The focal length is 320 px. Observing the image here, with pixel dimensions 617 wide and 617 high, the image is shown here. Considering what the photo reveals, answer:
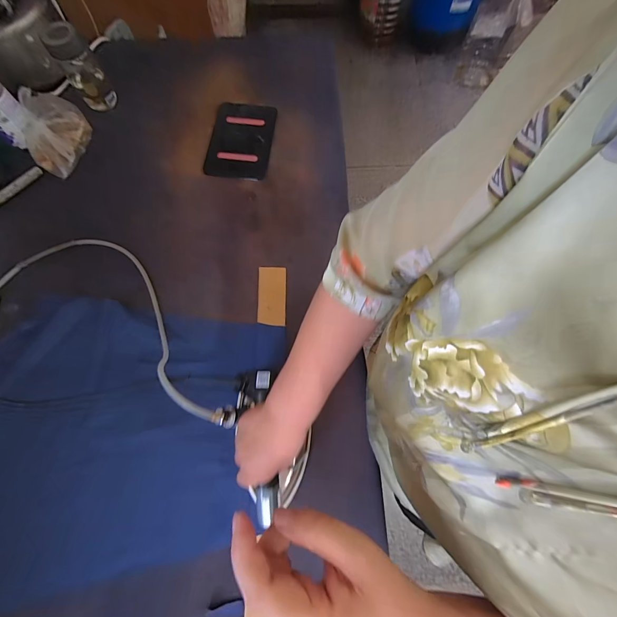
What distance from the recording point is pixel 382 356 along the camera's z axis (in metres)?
0.289

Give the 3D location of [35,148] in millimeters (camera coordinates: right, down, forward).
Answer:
(-581, -340, 678)

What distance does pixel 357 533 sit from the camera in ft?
0.709

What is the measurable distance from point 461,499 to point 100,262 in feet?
2.323

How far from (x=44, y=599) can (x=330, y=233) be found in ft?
2.470

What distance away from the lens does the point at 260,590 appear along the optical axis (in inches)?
7.07

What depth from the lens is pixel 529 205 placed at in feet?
0.596

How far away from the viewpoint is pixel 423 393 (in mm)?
240

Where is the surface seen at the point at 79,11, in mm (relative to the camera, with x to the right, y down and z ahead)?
(-794, -1028, 1107)

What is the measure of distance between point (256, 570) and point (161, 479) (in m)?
0.437

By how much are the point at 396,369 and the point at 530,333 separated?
0.337 feet

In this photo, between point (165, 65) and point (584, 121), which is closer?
point (584, 121)

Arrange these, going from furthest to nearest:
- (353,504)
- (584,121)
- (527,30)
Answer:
(527,30), (353,504), (584,121)

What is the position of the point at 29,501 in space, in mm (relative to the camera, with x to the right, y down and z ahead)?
(-447, 309, 511)

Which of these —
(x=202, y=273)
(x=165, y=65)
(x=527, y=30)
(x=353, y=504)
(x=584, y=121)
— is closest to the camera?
(x=584, y=121)

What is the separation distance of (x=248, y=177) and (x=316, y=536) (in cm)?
69.7

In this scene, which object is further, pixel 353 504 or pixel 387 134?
pixel 387 134

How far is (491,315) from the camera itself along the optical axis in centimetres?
20.5

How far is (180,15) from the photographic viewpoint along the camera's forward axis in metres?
1.251

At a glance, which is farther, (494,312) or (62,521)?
(62,521)

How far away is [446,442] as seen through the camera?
238 millimetres

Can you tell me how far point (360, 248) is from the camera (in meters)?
0.343

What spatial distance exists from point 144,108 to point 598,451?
0.986 meters
